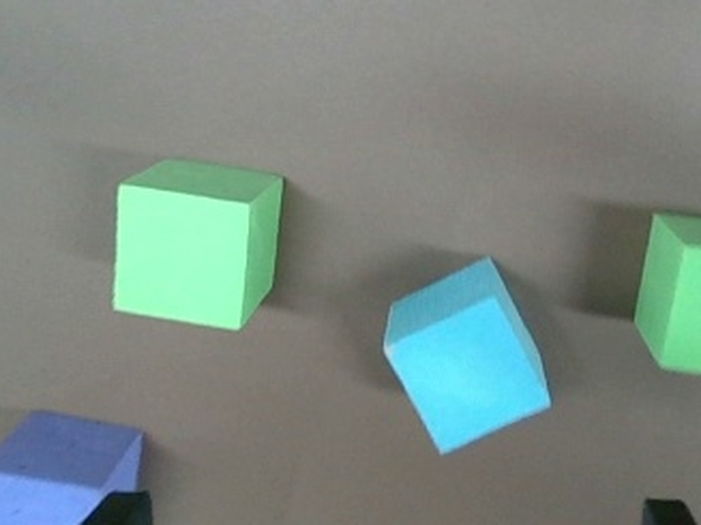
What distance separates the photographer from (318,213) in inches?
17.14

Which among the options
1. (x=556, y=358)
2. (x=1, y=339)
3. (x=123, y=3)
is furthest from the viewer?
(x=1, y=339)

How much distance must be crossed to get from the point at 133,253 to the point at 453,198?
0.514 feet

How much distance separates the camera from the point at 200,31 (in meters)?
0.413

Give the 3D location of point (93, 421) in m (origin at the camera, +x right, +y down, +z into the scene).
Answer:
(-0.142, 0.088, 0.488)

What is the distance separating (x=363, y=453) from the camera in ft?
1.558

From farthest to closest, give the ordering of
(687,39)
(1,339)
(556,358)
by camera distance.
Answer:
(1,339) > (556,358) > (687,39)

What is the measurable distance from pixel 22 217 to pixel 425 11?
235mm

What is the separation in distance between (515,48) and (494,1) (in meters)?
0.025

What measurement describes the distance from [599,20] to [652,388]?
0.659 feet

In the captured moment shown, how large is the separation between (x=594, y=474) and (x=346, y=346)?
0.159 metres

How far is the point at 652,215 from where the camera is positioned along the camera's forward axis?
0.414m

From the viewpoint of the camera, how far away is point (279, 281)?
449 millimetres

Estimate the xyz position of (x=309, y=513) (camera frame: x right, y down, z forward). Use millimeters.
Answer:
(-22, 144, 490)

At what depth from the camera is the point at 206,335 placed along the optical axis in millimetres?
464

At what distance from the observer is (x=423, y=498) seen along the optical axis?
47.9cm

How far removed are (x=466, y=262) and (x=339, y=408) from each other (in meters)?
0.110

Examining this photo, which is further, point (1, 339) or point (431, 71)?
point (1, 339)

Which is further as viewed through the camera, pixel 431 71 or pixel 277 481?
pixel 277 481

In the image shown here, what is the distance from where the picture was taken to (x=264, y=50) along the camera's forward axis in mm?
413

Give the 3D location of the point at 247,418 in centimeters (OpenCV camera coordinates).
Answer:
(-5.6, 8.7, 47.6)

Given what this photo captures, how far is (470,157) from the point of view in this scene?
0.417 metres

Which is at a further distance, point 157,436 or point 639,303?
point 157,436
